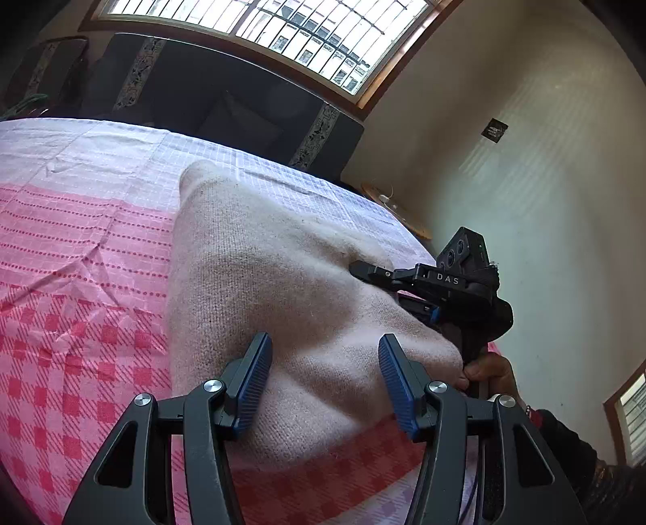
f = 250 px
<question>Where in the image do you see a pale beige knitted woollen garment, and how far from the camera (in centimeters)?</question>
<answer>[263, 258], 13.9 centimetres</answer>
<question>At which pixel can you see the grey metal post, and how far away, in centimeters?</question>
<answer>I can't spot any grey metal post.</answer>
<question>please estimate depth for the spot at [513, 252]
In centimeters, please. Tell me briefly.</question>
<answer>Looking through the camera, the spot at [513, 252] is about 119.0 centimetres away.</answer>
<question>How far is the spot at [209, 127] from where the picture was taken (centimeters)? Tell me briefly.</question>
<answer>The depth of the spot at [209, 127] is 87.0 centimetres.</answer>
